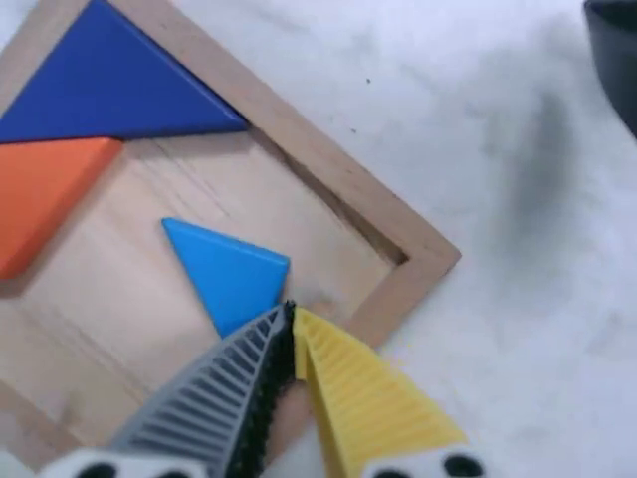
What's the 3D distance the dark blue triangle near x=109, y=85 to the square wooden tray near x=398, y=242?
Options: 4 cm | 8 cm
8 cm

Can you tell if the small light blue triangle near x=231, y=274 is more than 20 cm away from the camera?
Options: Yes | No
No

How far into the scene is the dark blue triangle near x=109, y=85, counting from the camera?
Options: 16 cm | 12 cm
12 cm

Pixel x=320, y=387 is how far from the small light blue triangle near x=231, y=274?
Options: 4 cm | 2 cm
4 cm

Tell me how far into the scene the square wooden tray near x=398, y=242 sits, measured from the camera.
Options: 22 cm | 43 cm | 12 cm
12 cm

